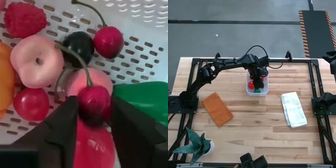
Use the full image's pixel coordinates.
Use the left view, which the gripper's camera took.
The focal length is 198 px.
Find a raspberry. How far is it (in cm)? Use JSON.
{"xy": [23, 18], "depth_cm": 12.4}
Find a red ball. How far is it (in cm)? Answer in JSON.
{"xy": [32, 103], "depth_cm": 12.7}
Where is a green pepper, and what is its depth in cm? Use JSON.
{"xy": [150, 100], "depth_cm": 13.3}
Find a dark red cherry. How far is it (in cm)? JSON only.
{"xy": [94, 101], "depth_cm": 10.1}
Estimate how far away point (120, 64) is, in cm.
16.1
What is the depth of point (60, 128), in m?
0.068
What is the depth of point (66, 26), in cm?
14.6
